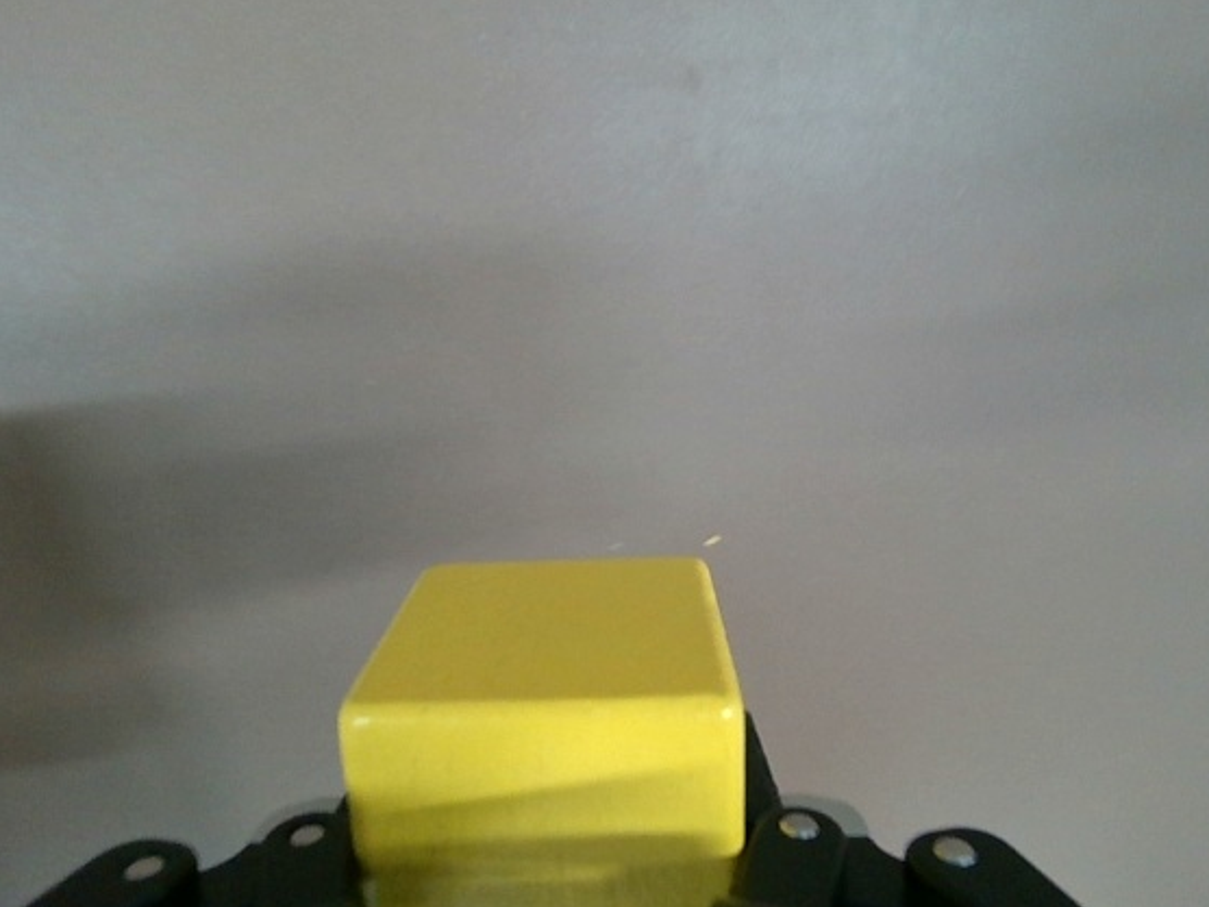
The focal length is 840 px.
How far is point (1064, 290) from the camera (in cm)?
37.6
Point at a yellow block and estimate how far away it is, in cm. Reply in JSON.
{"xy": [544, 712], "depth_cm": 10.2}
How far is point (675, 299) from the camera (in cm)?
36.1
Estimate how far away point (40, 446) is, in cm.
35.3
